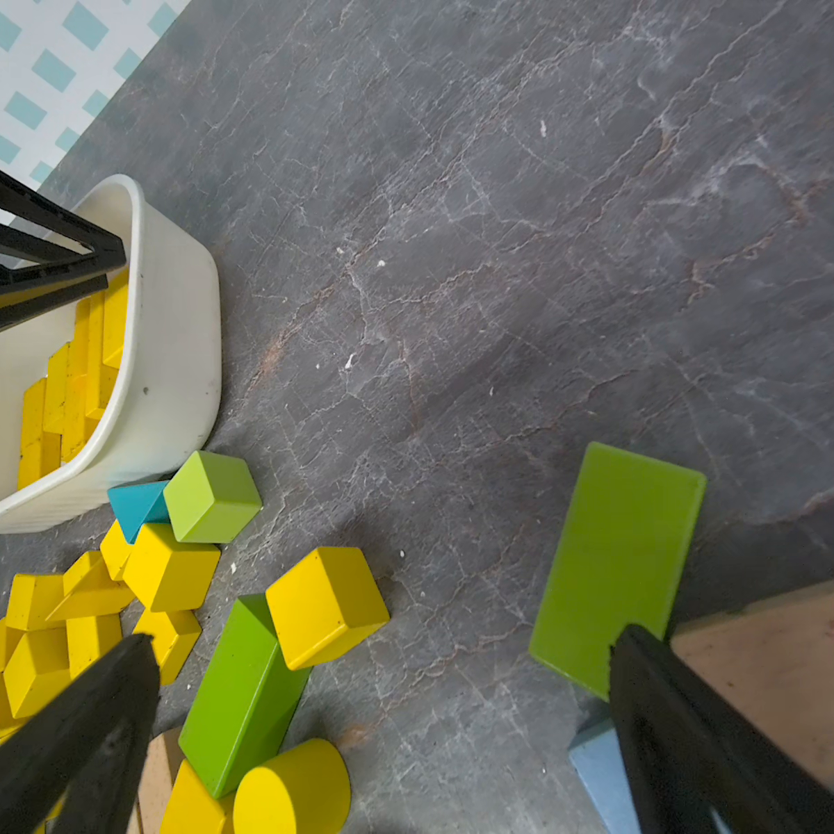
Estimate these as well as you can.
In the picture, is the green block at x=613, y=583 further left or further right than the yellow cube at x=326, y=603?
Right
depth check: moving the green block at x=613, y=583 to the squat yellow block at x=173, y=627, does it go closer to the camera or farther from it?
Farther
Would a leftward move of the gripper carry it away from the yellow cylinder? (yes/no)
No
Would the gripper be described as being to the right of the squat yellow block at x=173, y=627? (yes/no)
Yes
In the image, to move the green block at x=613, y=583 to the yellow cylinder, is the direction down or up?
Down
